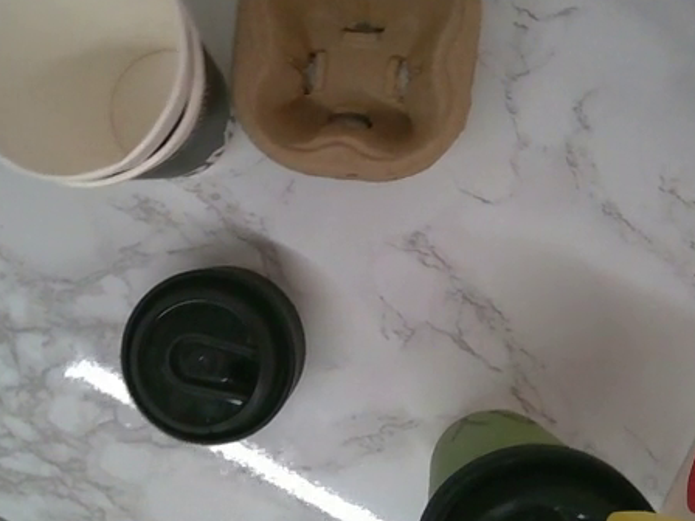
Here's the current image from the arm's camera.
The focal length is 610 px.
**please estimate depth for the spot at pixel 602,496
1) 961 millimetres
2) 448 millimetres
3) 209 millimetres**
3

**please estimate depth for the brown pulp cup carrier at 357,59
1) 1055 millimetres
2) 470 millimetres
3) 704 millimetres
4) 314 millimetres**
4

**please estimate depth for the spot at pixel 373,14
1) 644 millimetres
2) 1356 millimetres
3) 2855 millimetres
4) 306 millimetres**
4

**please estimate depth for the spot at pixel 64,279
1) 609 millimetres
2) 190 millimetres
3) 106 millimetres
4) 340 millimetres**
4

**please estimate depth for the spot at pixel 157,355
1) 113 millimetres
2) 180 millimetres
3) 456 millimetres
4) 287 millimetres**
4

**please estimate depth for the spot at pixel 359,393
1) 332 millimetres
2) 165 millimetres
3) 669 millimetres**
1

